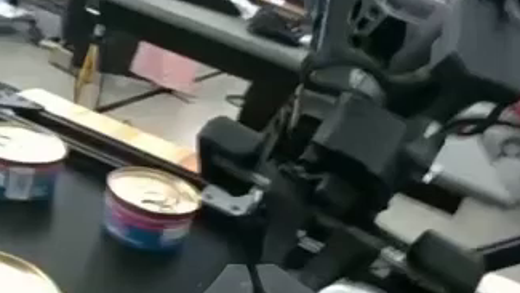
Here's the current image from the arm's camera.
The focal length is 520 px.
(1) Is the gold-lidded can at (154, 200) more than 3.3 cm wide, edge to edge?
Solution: Yep.
